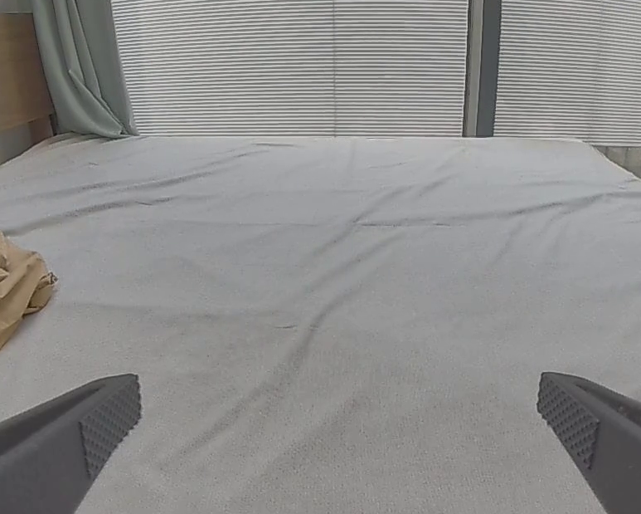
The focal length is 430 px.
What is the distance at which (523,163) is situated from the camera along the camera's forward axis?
1102mm

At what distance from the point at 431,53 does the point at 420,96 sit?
0.534ft

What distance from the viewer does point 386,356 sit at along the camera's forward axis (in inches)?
19.95

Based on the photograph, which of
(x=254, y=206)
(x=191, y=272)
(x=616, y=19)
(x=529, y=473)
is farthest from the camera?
(x=616, y=19)

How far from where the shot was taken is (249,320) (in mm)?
572

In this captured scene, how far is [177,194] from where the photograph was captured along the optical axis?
3.155ft

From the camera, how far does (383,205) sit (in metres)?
0.890

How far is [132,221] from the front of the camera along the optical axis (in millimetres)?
837

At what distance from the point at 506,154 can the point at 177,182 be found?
3.067ft

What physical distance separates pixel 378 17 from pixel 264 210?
0.917 meters

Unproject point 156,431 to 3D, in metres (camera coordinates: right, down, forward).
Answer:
(-0.164, 0.180, 0.420)

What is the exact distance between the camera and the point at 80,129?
4.579 feet

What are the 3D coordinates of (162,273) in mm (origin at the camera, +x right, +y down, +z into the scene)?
(-252, 32, 673)

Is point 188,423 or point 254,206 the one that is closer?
point 188,423

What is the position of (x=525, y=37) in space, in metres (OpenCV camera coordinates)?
(0.697, -0.712, 1.225)

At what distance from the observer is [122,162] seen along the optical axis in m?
1.172

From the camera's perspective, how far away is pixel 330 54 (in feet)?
4.620

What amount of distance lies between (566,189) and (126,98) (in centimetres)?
145.7

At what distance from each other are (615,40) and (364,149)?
1009 mm

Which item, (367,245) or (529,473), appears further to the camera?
(367,245)

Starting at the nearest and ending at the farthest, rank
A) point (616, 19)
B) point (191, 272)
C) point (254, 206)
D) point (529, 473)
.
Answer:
1. point (529, 473)
2. point (191, 272)
3. point (254, 206)
4. point (616, 19)

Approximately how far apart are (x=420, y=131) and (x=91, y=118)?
120.5 centimetres
